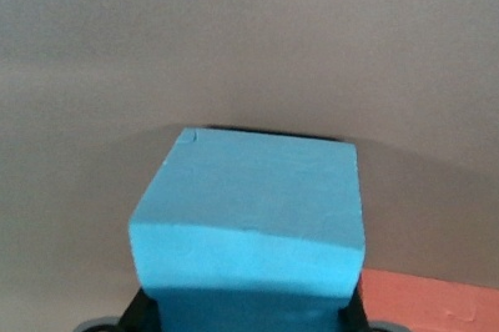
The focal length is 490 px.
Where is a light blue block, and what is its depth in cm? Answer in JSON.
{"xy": [246, 229], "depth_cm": 12.4}
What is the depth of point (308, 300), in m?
0.129
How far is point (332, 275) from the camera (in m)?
0.125
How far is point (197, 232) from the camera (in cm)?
12.3
